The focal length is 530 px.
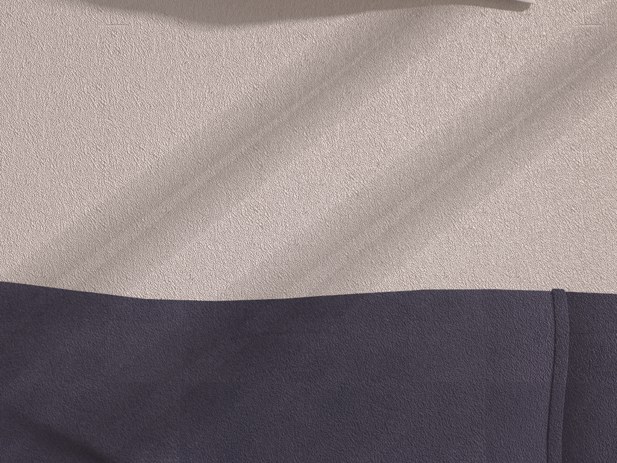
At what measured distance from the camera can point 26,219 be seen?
0.90 meters

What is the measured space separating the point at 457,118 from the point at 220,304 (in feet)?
1.67

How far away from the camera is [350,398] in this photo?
34.5 inches

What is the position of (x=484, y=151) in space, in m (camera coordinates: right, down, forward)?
(0.30, -0.13, 0.90)

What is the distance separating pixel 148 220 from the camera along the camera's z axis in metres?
0.90

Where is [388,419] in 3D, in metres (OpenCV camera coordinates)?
(0.13, 0.31, 0.88)

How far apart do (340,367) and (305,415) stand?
0.31 ft

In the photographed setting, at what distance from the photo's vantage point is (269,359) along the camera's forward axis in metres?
0.88

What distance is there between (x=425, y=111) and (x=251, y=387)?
543 mm

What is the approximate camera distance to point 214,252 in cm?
90

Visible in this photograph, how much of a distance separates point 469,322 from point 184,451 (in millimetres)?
512

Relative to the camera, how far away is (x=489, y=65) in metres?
0.90

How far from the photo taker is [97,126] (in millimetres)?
901

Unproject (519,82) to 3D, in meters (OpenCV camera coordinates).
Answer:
(0.36, -0.25, 0.90)

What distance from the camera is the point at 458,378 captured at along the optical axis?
88 cm

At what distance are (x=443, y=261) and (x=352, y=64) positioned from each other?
14.4 inches

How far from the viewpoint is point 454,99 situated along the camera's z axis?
2.96ft

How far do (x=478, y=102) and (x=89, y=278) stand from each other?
2.36ft
